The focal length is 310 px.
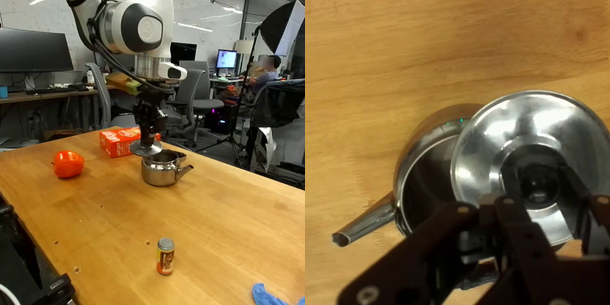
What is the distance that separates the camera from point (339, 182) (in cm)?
28.8

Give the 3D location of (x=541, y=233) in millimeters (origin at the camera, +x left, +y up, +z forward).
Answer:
(-26, -26, 96)

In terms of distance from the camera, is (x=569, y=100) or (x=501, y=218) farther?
(x=569, y=100)

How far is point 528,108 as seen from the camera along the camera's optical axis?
0.551ft

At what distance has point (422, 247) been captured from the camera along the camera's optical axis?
0.320 feet

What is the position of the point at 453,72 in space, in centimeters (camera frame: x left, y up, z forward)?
(0.3, 6.5, 25.5)

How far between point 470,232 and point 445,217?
11mm

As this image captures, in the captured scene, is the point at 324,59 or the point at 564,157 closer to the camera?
the point at 564,157

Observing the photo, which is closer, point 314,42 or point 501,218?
point 501,218

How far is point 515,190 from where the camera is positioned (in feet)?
0.454

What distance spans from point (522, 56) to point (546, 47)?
0.021m

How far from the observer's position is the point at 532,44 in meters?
0.247

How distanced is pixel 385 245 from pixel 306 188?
89mm

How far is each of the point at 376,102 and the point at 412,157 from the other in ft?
0.258

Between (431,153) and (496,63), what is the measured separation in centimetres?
9.7

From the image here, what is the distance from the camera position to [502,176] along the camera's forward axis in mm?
156

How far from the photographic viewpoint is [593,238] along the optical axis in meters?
0.122

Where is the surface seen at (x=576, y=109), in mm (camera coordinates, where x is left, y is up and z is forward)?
(-65, 24, 166)

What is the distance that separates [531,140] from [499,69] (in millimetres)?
104

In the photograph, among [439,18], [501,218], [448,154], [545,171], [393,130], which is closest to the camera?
[501,218]

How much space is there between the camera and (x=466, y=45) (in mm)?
248

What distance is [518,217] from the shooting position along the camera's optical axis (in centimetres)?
11.2

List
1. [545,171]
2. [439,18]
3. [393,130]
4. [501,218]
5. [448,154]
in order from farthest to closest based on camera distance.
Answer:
[393,130], [439,18], [448,154], [545,171], [501,218]
